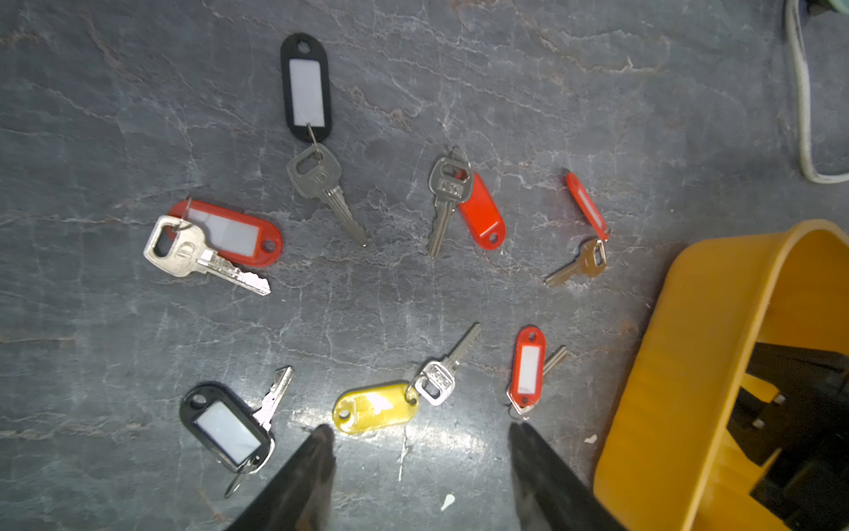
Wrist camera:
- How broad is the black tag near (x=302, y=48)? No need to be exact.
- 1 in.
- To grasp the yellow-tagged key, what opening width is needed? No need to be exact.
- 1 in.
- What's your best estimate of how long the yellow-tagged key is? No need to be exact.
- 2 in.
